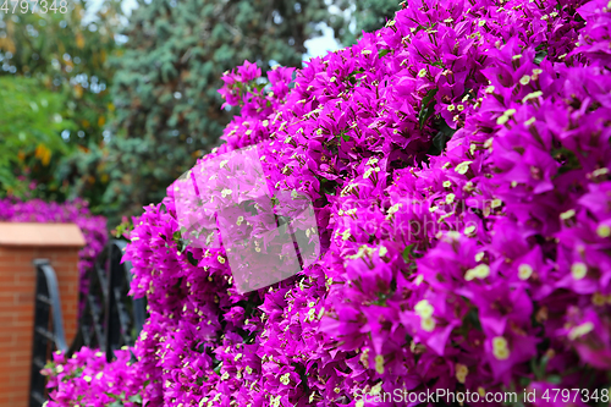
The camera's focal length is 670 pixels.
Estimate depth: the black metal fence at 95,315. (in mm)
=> Around 2865 millimeters
